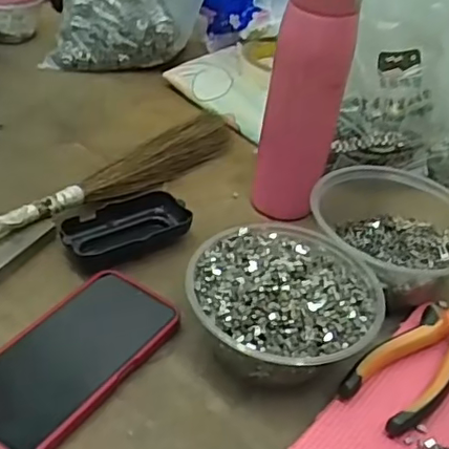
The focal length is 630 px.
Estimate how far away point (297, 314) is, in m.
0.429
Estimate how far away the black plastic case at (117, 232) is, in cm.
54.9
